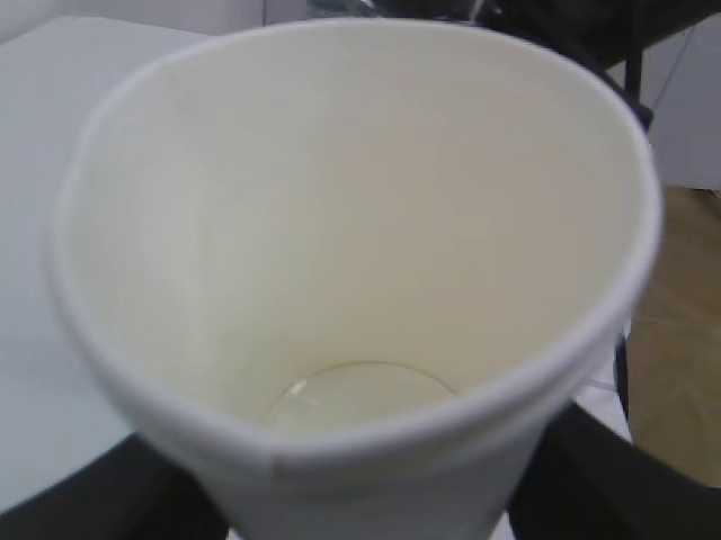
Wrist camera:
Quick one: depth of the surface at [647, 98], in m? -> 1.772
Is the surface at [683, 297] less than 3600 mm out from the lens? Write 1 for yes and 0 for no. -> 1
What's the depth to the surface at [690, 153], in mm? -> 1928
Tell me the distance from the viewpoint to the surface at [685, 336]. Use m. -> 1.466
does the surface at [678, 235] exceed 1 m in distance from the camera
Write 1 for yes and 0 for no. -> 1
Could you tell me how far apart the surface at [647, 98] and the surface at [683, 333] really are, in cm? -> 76.4
